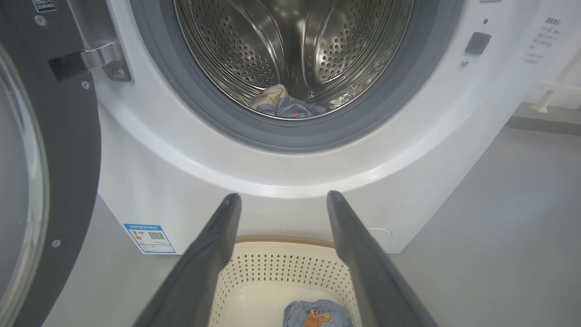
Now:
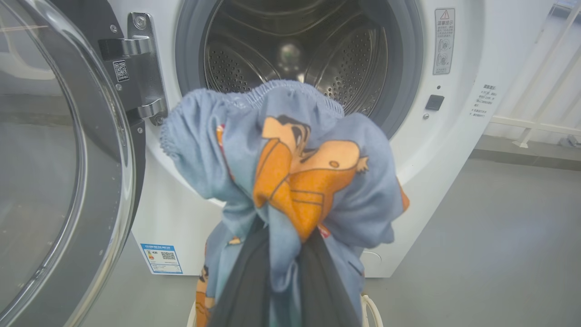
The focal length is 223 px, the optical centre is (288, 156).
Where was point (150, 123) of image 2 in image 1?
[105, 77]
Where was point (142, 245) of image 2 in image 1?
[126, 225]
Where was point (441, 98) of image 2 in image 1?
[487, 37]
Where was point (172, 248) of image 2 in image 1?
[159, 227]
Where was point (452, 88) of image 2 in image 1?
[503, 22]
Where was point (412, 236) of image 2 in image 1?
[430, 210]
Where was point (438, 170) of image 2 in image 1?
[471, 134]
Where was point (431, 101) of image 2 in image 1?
[473, 41]
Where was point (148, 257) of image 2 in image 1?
[135, 238]
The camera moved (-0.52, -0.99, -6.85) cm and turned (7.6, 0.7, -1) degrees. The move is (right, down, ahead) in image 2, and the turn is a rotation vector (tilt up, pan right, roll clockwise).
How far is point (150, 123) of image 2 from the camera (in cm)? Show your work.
In image 1: (105, 77)
Lens distortion: too large to triangulate
Estimated depth ≈ 31.2 cm
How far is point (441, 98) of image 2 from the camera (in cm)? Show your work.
In image 1: (487, 37)
Lens distortion: too large to triangulate
Estimated depth ≈ 31.5 cm
